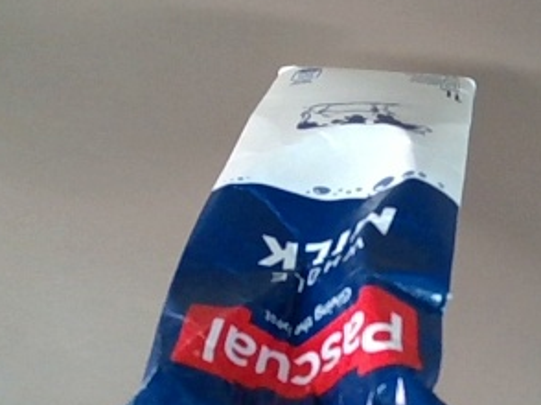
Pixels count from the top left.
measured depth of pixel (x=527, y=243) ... 404 mm.
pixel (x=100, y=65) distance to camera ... 403 mm.
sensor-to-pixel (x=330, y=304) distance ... 145 mm.
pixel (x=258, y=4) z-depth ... 366 mm.
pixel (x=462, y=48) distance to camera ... 354 mm.
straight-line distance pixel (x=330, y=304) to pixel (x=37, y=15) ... 306 mm.
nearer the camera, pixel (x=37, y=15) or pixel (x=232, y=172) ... Pixel (x=232, y=172).
